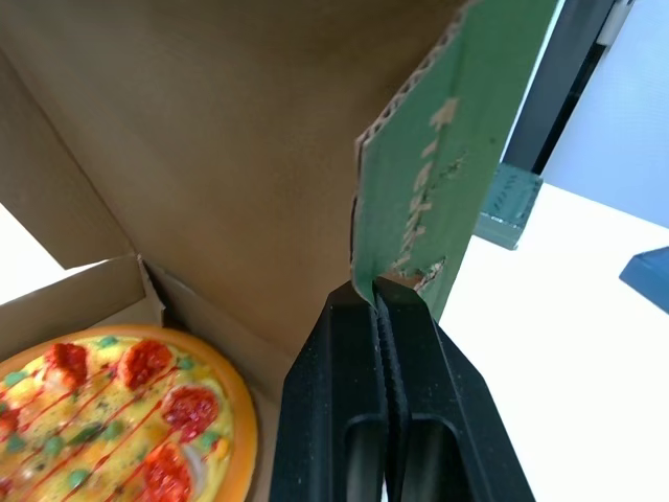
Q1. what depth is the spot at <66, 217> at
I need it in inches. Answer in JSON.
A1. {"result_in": 9.1}

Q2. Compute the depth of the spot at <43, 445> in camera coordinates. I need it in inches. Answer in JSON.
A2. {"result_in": 7.9}

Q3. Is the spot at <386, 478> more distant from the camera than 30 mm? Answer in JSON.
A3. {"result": true}

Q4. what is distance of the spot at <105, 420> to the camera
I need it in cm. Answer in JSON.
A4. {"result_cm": 21.3}

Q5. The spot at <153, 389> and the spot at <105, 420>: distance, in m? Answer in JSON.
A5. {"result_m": 0.027}

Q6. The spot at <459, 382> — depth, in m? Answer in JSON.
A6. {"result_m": 0.065}

